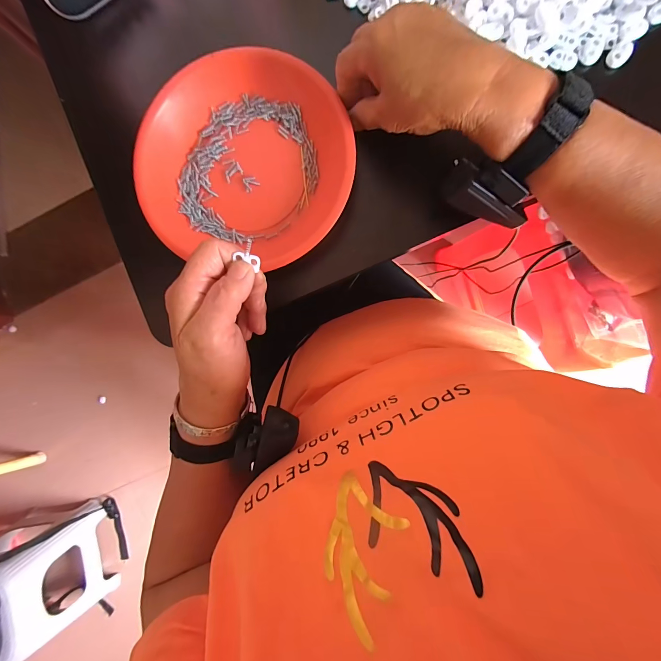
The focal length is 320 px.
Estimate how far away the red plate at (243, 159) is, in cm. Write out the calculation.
Opposite edges: (261, 47), (262, 270)
Real size ≈ 20.5 cm
Size in the image = √((262 − 261)² + (270 − 47)²) = 223 px
Depth = focal length × real size / size in the image = 320 × 20.5 / 223 = 29.4 cm
